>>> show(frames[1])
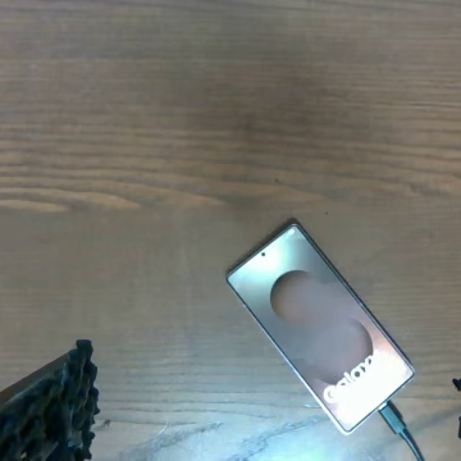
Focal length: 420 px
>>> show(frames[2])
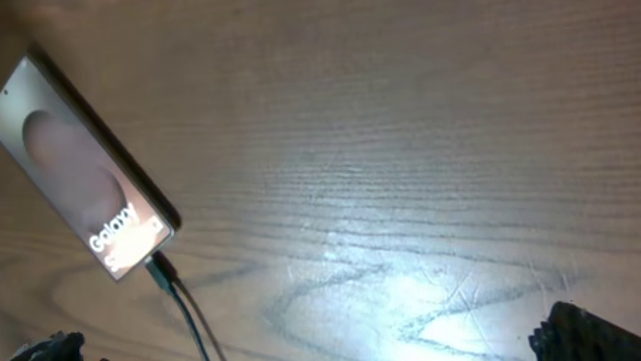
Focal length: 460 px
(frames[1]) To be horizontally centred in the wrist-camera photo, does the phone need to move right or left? Left.
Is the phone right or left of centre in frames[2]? Left.
